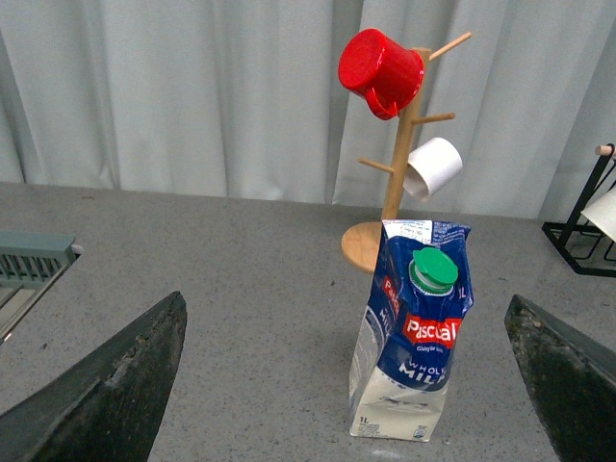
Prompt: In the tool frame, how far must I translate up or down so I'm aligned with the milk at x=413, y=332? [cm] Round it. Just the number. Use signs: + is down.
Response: 11

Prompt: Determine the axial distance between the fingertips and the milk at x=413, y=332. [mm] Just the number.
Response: 108

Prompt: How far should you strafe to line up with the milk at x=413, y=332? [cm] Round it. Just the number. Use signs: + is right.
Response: 6

